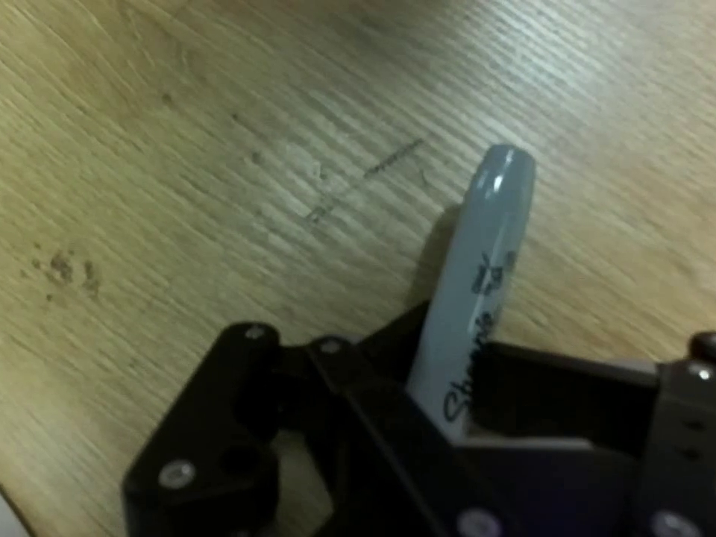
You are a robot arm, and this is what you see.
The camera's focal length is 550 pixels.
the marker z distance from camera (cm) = 14.0
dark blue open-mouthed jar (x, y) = Not found.
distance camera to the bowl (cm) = No bowl in view.
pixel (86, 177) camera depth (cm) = 16.4
